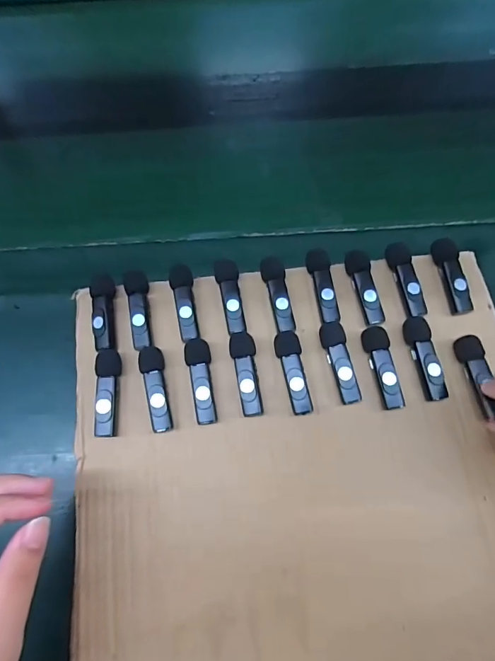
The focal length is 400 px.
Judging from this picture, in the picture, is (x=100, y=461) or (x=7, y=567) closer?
(x=7, y=567)

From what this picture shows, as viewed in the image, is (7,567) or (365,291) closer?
(7,567)

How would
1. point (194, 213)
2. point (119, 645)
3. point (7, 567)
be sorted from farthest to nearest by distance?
point (194, 213)
point (119, 645)
point (7, 567)

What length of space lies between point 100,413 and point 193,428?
0.230ft

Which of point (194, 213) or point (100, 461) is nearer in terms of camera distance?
point (100, 461)

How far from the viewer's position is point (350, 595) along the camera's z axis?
27.8 cm

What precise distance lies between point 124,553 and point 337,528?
155mm

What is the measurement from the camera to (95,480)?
295mm

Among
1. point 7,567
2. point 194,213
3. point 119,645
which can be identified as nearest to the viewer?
point 7,567

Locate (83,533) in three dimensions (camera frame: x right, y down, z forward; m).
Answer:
(-0.117, 0.146, 0.284)

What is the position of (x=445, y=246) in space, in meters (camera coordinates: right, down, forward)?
(0.165, -0.070, 0.330)

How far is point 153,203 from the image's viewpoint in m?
0.72

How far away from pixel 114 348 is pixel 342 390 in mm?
180

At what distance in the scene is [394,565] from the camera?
283mm

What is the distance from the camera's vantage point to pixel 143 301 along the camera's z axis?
0.32 metres

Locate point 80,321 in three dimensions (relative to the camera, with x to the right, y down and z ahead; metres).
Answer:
(-0.138, -0.007, 0.328)

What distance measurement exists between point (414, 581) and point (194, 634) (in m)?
0.15

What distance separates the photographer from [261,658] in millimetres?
260

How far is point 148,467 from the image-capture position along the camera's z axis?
0.976 feet

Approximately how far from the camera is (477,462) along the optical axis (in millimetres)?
293

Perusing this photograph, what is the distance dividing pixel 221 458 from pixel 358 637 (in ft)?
0.49

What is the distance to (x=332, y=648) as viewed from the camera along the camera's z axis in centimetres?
26.4

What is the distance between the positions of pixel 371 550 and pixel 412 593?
0.04m
